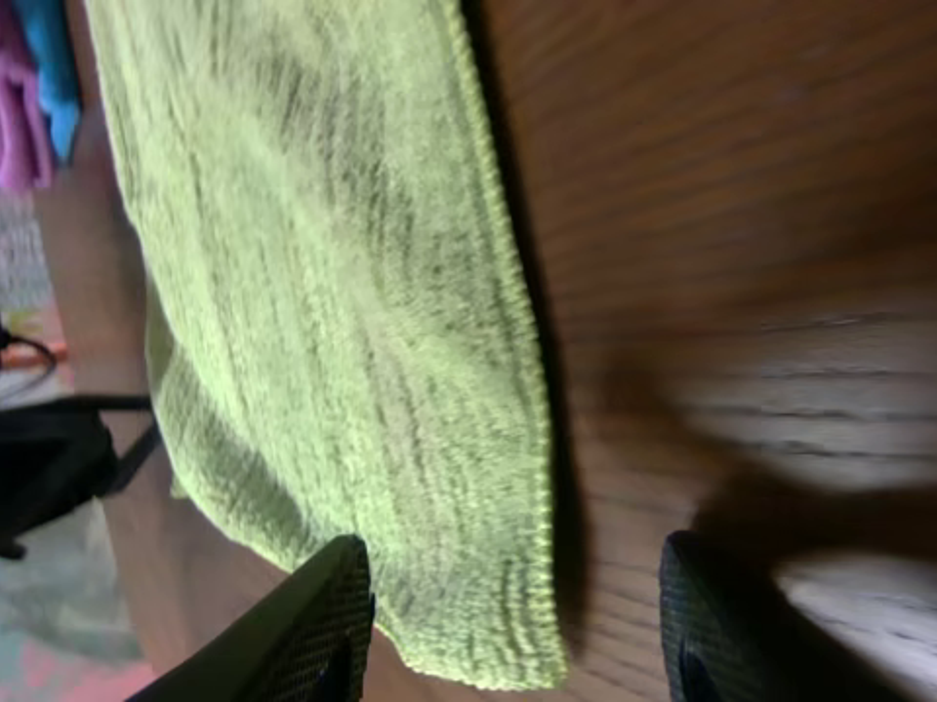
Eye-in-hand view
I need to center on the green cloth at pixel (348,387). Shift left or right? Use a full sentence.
With respect to the fingers, the green cloth at pixel (348,387) is located on the left.

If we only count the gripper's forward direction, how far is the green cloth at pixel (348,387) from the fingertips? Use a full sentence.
The green cloth at pixel (348,387) lies ahead of the gripper tips, along the gripper axis, by 7.6 cm.

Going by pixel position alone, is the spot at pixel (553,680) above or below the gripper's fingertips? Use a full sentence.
The spot at pixel (553,680) appears below the gripper's fingertips in the shot.

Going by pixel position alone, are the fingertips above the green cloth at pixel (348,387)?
No.

